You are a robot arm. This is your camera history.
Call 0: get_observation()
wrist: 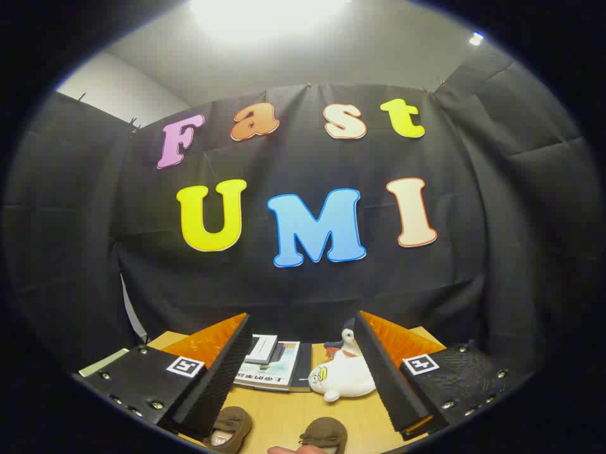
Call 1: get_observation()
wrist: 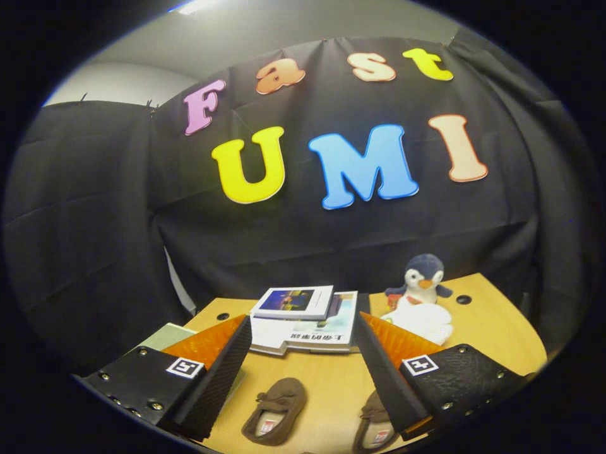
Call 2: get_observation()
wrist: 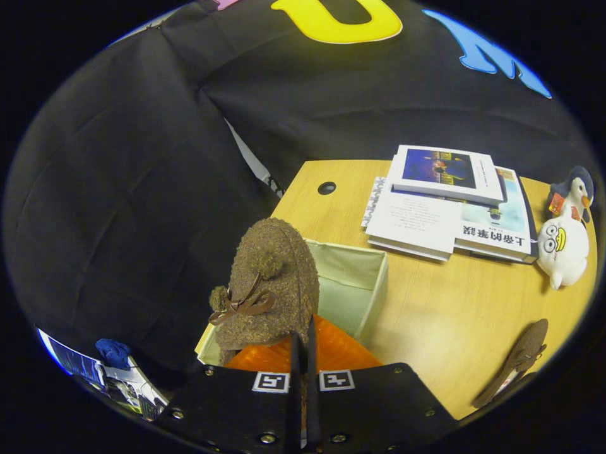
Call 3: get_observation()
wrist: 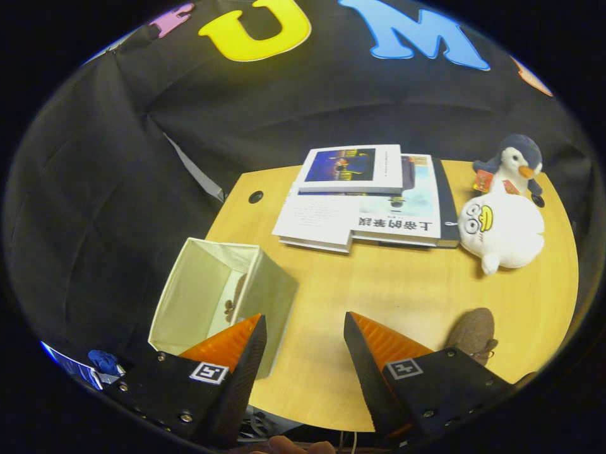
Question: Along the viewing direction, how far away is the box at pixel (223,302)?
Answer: Depth: 0.449 m.

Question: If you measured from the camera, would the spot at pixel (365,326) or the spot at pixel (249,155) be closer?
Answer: The nearer one is the spot at pixel (365,326).

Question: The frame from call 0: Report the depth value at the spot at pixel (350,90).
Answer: Looks like 0.795 m.

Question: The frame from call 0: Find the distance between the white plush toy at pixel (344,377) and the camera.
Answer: 0.335 m or so.

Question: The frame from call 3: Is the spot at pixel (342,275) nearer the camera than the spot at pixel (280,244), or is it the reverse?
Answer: It looks like the spot at pixel (342,275) is nearer.

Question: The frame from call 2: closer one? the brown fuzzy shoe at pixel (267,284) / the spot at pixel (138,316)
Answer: Should be the brown fuzzy shoe at pixel (267,284).

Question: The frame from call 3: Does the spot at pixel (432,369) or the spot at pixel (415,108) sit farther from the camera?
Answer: The spot at pixel (415,108) is further.

